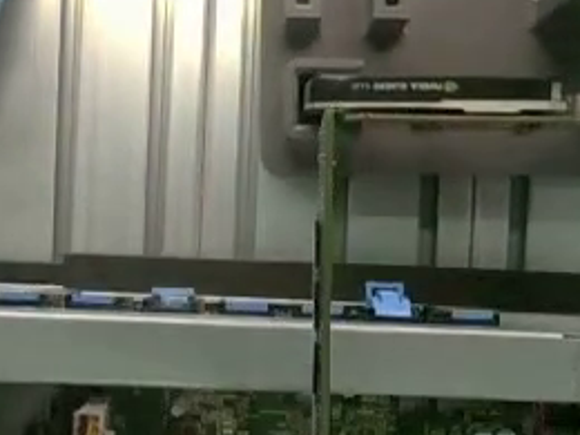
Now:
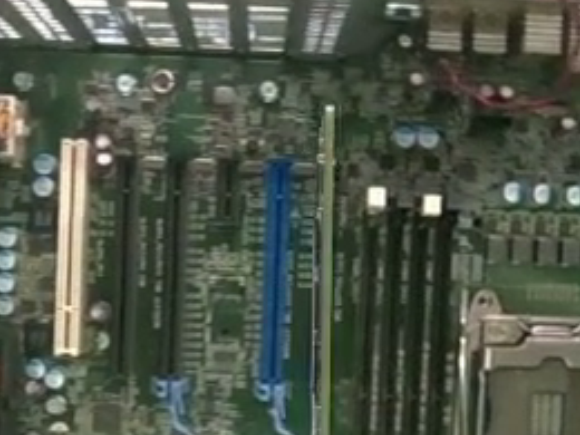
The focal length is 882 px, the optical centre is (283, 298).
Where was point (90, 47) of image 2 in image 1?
hidden
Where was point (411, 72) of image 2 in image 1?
hidden
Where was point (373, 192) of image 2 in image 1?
out of view
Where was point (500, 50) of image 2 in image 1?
hidden
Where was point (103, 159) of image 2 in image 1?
out of view
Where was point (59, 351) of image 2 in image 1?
out of view
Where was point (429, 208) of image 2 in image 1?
out of view
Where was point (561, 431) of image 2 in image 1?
out of view
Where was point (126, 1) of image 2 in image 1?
hidden
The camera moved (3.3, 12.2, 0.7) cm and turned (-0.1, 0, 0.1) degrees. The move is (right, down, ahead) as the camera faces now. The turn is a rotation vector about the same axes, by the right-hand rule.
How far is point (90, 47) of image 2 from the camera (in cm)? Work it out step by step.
In image 1: hidden, so can't triangulate
Depth ≈ 35.8 cm
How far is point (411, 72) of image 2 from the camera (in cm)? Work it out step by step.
In image 1: hidden, so can't triangulate
Depth ≈ 36.2 cm
